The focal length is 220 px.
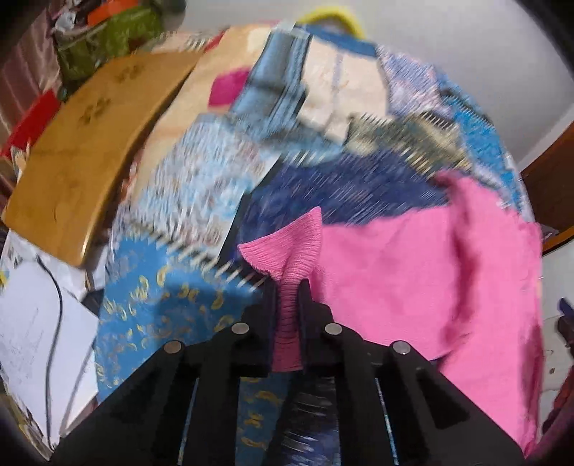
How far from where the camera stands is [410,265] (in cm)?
14.8

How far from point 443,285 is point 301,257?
123 millimetres

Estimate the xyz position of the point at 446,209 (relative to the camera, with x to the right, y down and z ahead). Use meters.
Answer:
(0.154, -0.021, 0.172)

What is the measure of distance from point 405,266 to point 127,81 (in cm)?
56.6

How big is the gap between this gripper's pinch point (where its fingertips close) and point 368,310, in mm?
58

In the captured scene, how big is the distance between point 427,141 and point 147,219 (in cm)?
40.3

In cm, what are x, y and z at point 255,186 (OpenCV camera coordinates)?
(-2.8, -3.9, 18.6)

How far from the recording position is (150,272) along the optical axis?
0.445 feet

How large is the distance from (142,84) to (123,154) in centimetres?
19.4

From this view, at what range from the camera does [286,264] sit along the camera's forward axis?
0.121 meters

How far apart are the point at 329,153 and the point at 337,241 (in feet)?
0.318

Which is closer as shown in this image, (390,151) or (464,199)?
(464,199)

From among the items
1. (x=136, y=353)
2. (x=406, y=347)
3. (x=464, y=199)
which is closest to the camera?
(x=406, y=347)

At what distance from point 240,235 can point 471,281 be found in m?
0.195

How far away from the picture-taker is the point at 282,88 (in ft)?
0.873

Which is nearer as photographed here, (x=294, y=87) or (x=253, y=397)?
(x=253, y=397)

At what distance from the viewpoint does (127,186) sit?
0.839 feet

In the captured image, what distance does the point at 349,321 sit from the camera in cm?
13.0

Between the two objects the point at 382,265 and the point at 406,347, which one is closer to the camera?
the point at 406,347

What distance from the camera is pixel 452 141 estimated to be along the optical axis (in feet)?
0.958

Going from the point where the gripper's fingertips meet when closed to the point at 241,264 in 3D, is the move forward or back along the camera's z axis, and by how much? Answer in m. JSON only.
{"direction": "forward", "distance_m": 0.035}

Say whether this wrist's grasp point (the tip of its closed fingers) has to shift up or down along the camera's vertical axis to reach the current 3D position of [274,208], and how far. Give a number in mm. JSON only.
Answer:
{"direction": "up", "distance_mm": 54}

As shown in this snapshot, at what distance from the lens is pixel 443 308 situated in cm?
13.3

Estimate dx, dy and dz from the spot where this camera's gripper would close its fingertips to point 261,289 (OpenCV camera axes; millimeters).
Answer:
(-20, 10, 35)

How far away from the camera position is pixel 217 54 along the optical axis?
1.012 ft

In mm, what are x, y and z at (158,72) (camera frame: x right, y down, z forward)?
(-272, -334, 311)

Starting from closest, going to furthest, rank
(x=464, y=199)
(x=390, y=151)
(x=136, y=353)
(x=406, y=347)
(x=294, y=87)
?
(x=406, y=347) → (x=136, y=353) → (x=464, y=199) → (x=390, y=151) → (x=294, y=87)
